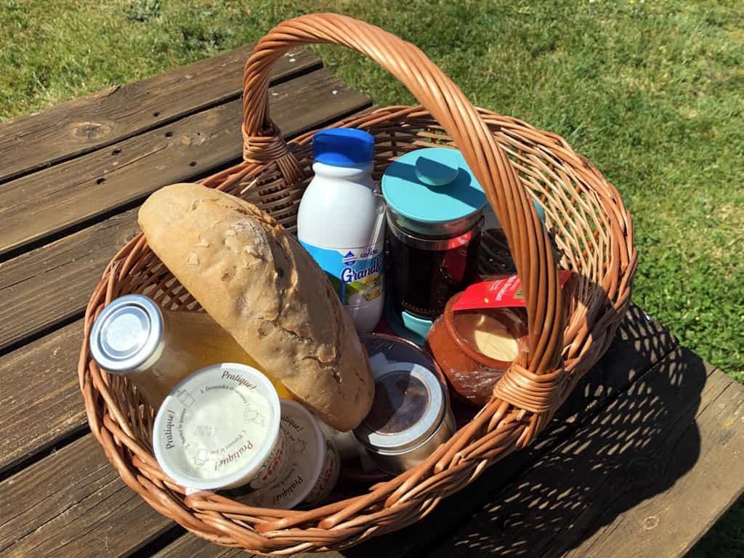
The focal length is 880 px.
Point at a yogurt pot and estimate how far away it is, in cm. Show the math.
Location: (221, 429)
Endpoints: (152, 438), (279, 423)
Size in the image = sqrt((279 - 152)^2 + (438 - 423)^2) = 128 px
Physical size: about 8.3 cm
Depth = focal length * physical size / size in the image = 880 * 8.3 / 128 = 57.1 cm
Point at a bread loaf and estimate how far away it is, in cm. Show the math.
Location: (264, 296)
Endpoints: (163, 188), (368, 409)
Size in the image = sqrt((368 - 163)^2 + (409 - 188)^2) = 301 px
Physical size: about 20.6 cm
Depth = focal length * physical size / size in the image = 880 * 20.6 / 301 = 60.2 cm
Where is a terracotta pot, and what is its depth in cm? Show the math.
Location: (466, 358)
Endpoints: (447, 378), (513, 309)
Size in the image = sqrt((513 - 447)^2 + (378 - 309)^2) = 95 px
Physical size: about 7.6 cm
Depth = focal length * physical size / size in the image = 880 * 7.6 / 95 = 70.4 cm
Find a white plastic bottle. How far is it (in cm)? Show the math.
Location: (346, 221)
Endpoints: (334, 128), (362, 332)
Size in the image = sqrt((362 - 334)^2 + (332 - 128)^2) = 206 px
Physical size: about 16.9 cm
Depth = focal length * physical size / size in the image = 880 * 16.9 / 206 = 72.2 cm
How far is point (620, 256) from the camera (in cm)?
66.6
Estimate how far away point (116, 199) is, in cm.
92.1
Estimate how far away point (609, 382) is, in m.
0.771
